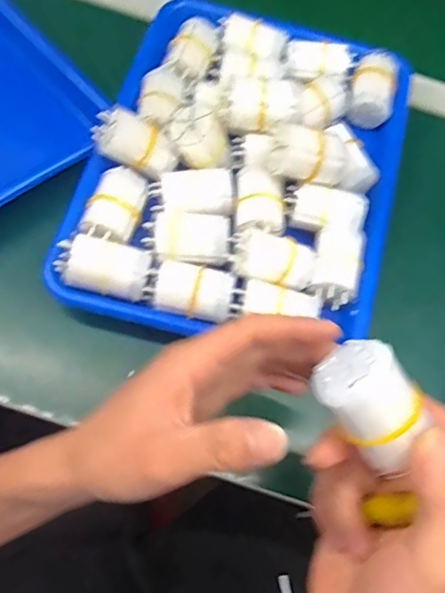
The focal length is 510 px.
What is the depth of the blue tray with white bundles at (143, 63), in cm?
41.5
